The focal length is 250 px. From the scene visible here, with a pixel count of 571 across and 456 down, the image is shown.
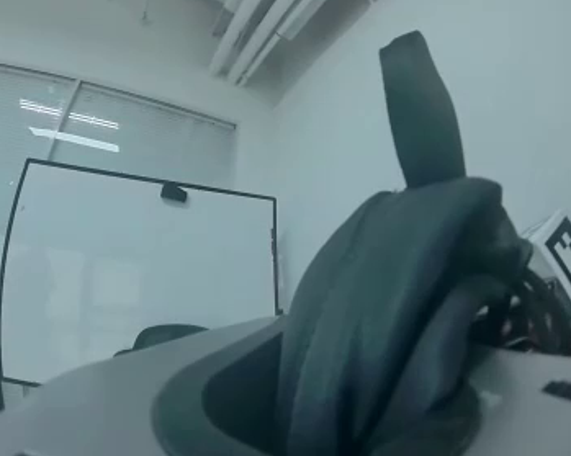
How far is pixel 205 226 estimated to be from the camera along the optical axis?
1.155 meters

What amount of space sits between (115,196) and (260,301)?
825mm

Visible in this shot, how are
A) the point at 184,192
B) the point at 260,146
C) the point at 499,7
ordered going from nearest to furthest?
the point at 499,7, the point at 184,192, the point at 260,146

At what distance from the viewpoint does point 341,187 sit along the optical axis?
1.196 m

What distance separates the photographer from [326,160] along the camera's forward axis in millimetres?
1303

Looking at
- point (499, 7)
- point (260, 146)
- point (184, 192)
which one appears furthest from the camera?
point (260, 146)

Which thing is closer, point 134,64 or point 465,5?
point 465,5

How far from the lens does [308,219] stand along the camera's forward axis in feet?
4.606

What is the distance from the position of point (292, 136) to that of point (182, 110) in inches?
30.79

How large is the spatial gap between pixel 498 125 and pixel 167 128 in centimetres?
175.2

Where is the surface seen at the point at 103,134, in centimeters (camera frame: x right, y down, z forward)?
(-111.6, -52.9, 127.3)

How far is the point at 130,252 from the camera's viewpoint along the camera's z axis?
98.4 centimetres

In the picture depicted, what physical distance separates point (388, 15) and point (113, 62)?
1.748 metres

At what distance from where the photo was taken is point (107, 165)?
4.182 feet

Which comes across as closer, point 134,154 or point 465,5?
point 465,5

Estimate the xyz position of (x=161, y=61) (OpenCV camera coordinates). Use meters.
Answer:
(-0.931, -1.167, 1.462)

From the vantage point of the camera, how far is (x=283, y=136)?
1.722 m

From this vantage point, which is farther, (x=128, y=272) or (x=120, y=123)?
(x=120, y=123)

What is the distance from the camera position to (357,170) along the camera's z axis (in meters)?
1.107

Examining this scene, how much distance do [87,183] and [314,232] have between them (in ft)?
3.713

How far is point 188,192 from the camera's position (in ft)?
3.765

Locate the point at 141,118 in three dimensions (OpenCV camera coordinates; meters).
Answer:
(-0.946, -0.678, 1.398)

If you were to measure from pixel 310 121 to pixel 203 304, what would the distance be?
1.203 m
